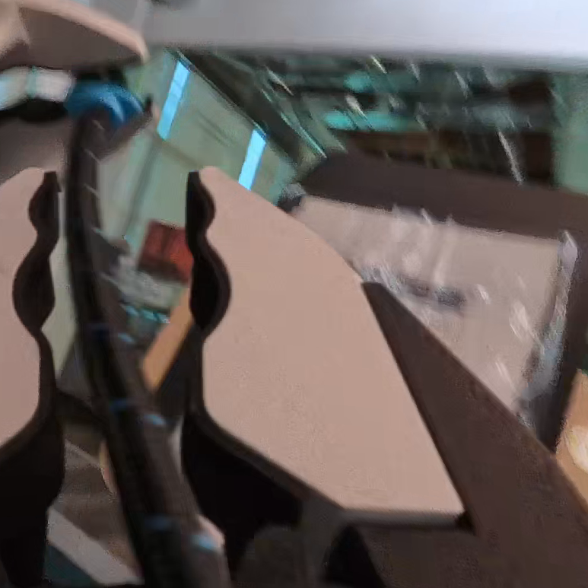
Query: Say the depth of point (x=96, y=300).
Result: Roughly 0.087 meters from the viewpoint.
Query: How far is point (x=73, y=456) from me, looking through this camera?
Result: It's about 3.261 meters away.
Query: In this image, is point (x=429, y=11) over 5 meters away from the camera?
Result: no
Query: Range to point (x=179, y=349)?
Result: Around 0.566 meters.
